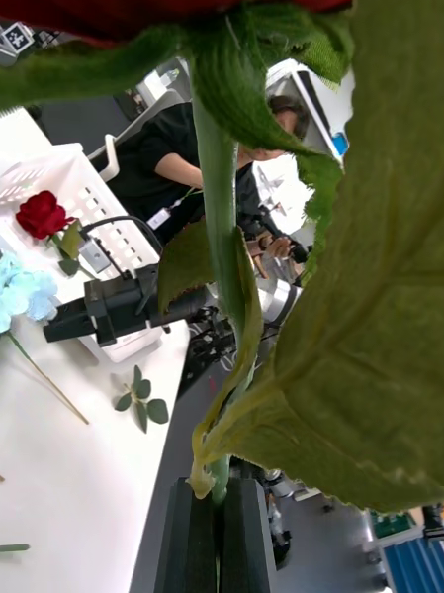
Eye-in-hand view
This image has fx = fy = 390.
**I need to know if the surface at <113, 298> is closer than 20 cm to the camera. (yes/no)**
no

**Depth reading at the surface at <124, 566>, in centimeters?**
Somewhere near 50.1 cm.

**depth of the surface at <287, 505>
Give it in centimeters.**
The depth is 286.6 cm.

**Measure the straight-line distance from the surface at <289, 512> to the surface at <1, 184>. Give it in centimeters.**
It comes to 299.2 cm.

